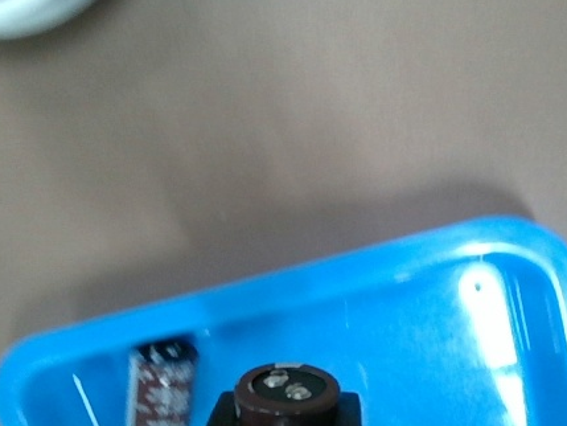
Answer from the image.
Input: Checking: how far is the similar small dark capacitor seen at (x=161, y=393) from my camera right now? It may not be in the frame, in which case answer 'N/A'.
Output: about 0.222 m
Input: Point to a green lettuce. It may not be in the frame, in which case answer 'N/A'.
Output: N/A
Input: For this image, is the point at (x=450, y=409) less than 0.18 m away from the camera? Return a boolean.
Output: false
